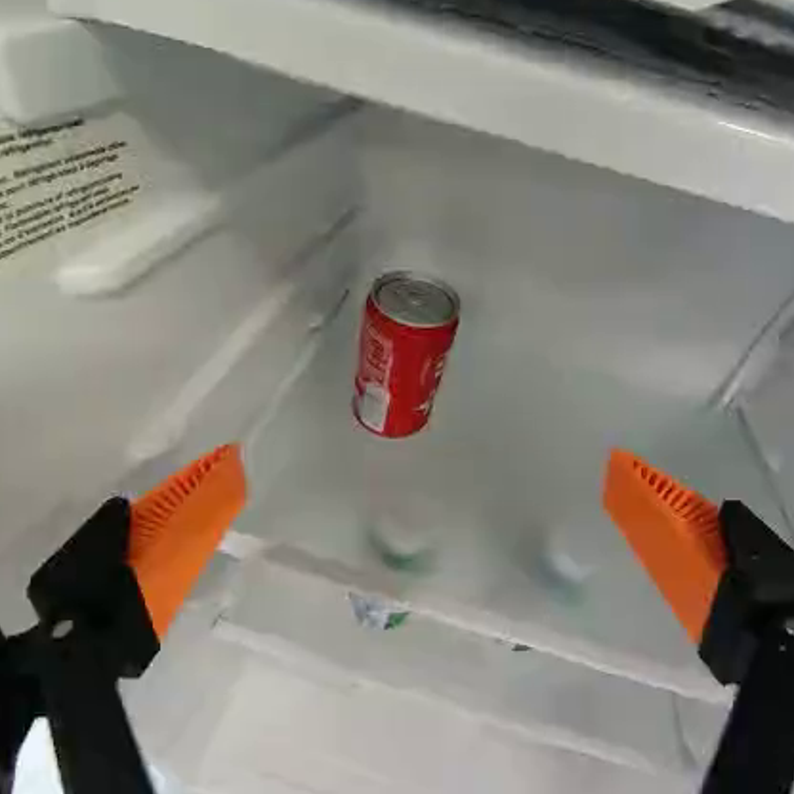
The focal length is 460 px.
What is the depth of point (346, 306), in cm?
41.5
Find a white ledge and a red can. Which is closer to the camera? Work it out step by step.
White ledge: pixel (565, 98), depth ≈ 8.9 cm
Red can: pixel (407, 359), depth ≈ 27.0 cm
Compare the depths: 8.9 < 27.0
Closer to the camera: white ledge
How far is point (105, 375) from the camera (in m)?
0.16
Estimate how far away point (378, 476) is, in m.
0.33
